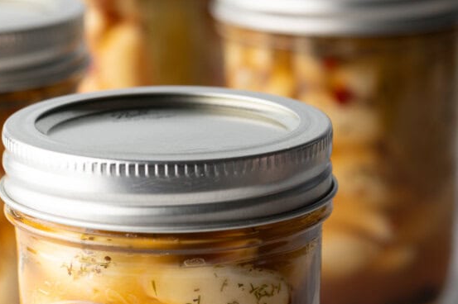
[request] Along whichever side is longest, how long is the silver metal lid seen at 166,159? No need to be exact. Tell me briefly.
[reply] Judging from the image, the silver metal lid seen at 166,159 is about 3 inches long.
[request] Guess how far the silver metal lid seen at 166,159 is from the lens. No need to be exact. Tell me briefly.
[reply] The depth of the silver metal lid seen at 166,159 is 17 inches.
